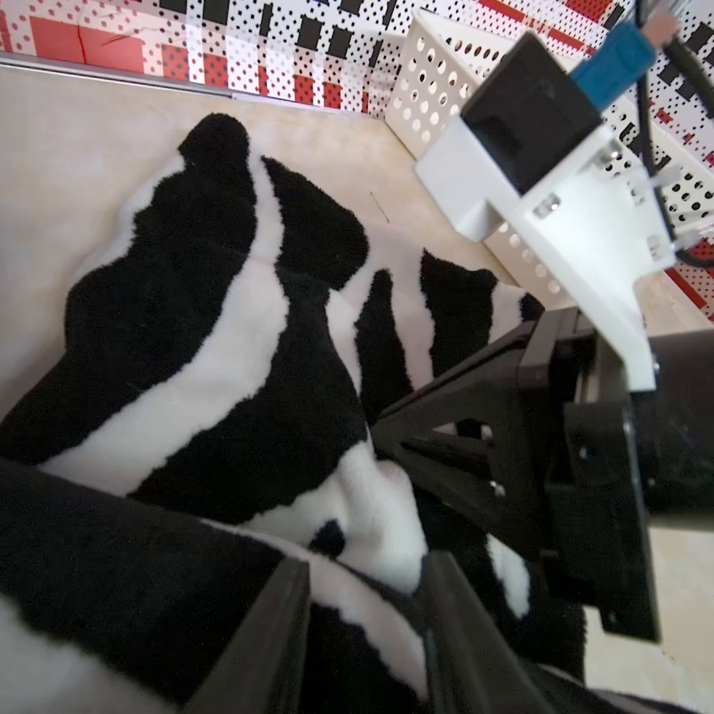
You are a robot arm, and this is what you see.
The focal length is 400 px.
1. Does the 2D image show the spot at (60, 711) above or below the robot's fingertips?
below
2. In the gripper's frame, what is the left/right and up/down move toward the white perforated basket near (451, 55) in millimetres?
right: 70 millimetres, up: 139 millimetres
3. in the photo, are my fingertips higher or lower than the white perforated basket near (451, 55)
lower
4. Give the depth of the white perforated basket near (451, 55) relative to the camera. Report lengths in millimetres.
302 millimetres
